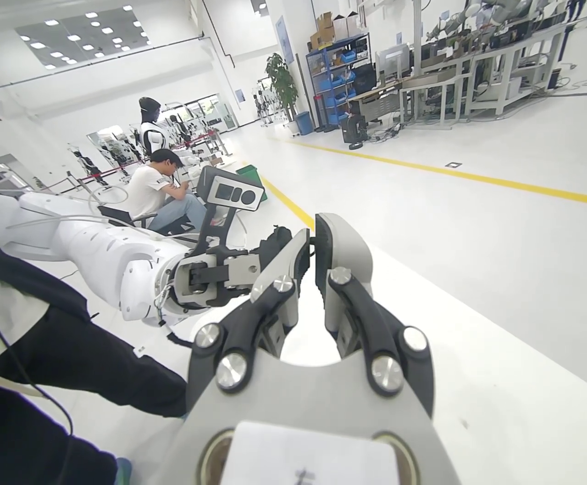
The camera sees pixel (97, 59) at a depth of 522.1 centimetres.
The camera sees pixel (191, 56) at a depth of 594.6 centimetres.
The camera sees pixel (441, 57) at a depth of 341.0 centimetres.
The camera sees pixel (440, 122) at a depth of 321.1 centimetres.
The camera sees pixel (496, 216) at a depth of 151.1 centimetres.
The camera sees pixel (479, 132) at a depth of 270.1 centimetres.
